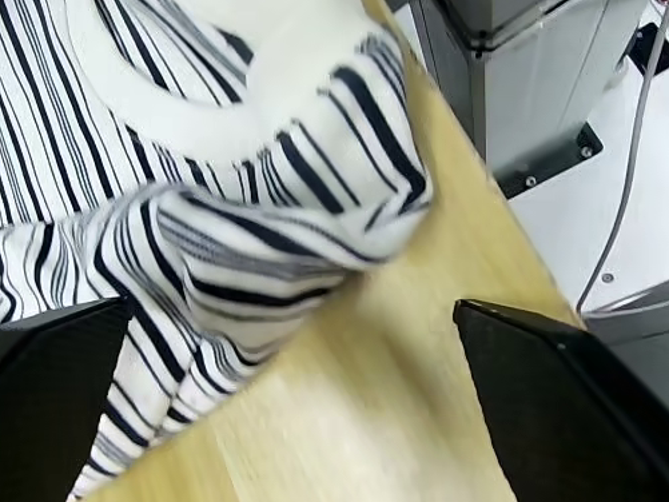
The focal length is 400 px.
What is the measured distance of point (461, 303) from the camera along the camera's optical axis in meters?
0.10

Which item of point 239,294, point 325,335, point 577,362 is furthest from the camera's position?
point 325,335

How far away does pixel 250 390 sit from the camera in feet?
0.40

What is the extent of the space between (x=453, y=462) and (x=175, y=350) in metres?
0.09

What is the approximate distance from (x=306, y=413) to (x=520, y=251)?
0.07 meters

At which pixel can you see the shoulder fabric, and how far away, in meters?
(275,232), 0.082 meters

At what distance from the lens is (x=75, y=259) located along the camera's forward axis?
0.413 feet

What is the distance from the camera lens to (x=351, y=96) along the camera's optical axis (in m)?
0.10

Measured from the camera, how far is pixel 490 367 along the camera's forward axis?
0.09m

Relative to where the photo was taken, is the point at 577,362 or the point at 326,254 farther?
the point at 326,254

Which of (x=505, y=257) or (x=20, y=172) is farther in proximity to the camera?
(x=20, y=172)

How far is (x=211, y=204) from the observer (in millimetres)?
82

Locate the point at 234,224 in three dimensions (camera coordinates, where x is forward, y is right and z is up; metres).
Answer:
(0.080, -0.020, 0.005)

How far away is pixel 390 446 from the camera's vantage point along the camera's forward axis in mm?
110

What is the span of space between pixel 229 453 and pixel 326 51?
0.12m

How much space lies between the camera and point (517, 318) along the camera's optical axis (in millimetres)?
79

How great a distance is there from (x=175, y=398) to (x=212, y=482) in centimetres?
3.1

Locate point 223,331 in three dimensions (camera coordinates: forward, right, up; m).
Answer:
(0.100, -0.028, -0.021)
